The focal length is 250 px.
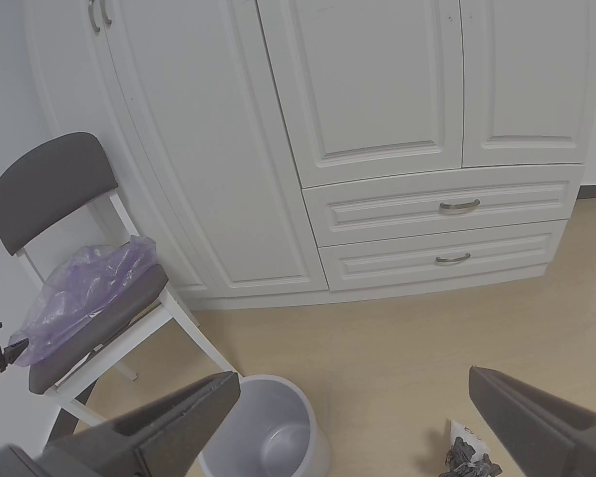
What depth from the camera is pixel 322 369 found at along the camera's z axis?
26.21 inches

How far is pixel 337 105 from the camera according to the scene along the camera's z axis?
49.1cm

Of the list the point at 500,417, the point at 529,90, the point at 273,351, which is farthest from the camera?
the point at 273,351

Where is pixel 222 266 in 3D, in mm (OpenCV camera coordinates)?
(-253, 90, 830)

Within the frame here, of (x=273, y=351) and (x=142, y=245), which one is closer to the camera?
(x=142, y=245)

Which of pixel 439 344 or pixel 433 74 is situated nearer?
pixel 433 74

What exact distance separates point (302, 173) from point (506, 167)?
1.673 feet

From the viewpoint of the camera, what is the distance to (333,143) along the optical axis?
53.9 cm

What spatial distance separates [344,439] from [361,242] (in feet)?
1.69

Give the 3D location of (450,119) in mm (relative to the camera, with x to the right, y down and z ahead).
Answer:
(320, -267, 450)

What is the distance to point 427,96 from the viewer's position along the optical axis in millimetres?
437

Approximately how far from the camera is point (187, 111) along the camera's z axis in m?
0.55

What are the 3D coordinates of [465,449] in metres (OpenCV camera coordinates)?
(0.276, 0.374, 0.285)

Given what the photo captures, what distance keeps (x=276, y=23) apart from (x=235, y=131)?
24.8 centimetres

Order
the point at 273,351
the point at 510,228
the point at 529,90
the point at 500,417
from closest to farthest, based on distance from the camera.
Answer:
the point at 500,417 → the point at 529,90 → the point at 510,228 → the point at 273,351

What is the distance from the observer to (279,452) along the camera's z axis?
0.50 m

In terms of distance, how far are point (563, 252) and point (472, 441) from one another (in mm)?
891

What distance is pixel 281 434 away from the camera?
20.92 inches

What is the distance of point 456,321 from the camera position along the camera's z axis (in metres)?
0.64

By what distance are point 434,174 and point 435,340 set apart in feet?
1.54

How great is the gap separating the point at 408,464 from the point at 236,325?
2.344ft

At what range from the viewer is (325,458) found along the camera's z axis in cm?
40.0

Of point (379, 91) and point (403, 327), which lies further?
point (403, 327)
